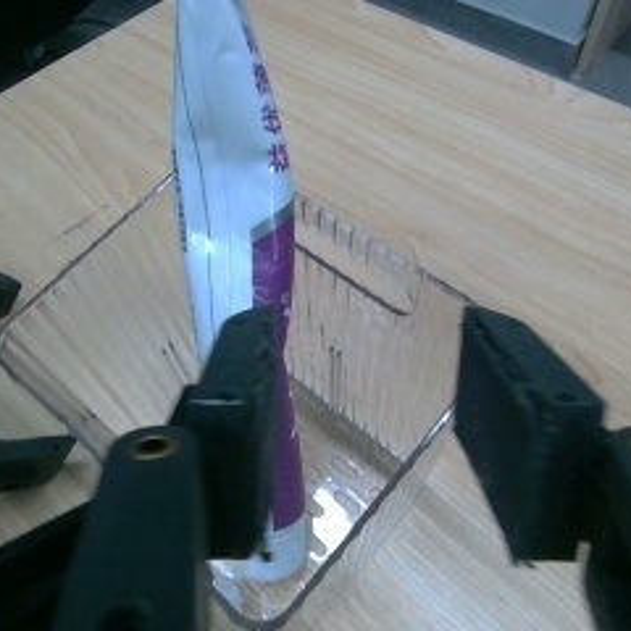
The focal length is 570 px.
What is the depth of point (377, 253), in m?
0.157
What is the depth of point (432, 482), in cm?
23.5
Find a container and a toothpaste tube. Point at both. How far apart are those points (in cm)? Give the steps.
Container: at (93, 348), depth ≈ 18.3 cm
Toothpaste tube: at (230, 143), depth ≈ 15.4 cm
Difference across the image ≈ 7.5 cm
Depth difference = 18.3 - 15.4 = 2.9 cm
Total distance = √(difference across the image² + depth difference²) = √(7.5² + 2.9²) = 8.0 cm
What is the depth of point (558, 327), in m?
0.271
